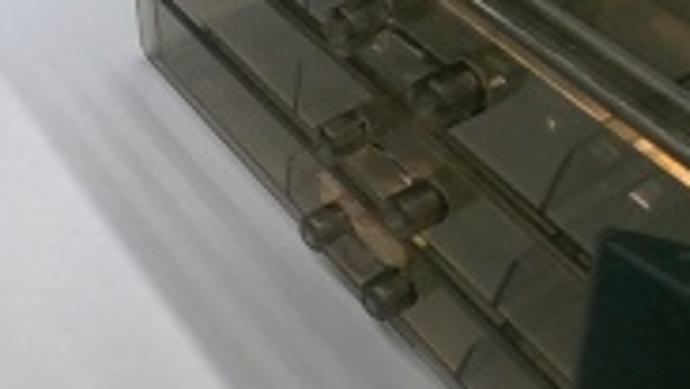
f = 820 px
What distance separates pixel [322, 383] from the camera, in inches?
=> Approximately 8.4 inches.
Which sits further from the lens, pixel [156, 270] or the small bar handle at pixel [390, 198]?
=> Probably pixel [156, 270].
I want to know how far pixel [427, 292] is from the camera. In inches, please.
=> Its depth is about 8.0 inches.
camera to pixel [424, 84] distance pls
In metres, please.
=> Maybe 0.159 metres.
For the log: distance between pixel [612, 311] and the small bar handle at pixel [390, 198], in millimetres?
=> I'd say 90 millimetres.
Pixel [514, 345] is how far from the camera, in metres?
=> The depth is 0.188 metres.
